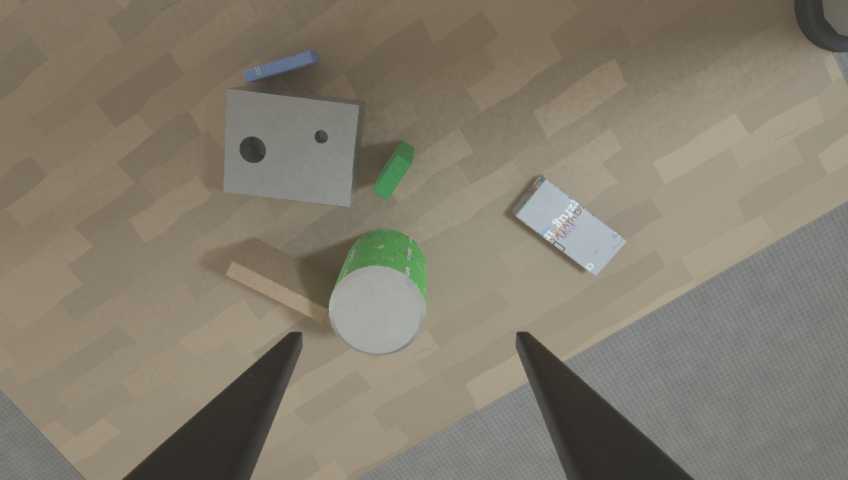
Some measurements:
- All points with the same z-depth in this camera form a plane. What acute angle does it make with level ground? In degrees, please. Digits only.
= 17
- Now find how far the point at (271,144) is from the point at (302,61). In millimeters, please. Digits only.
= 70
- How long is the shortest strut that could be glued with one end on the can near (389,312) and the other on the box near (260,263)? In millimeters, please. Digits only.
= 8
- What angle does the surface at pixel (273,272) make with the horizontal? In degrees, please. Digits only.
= 90
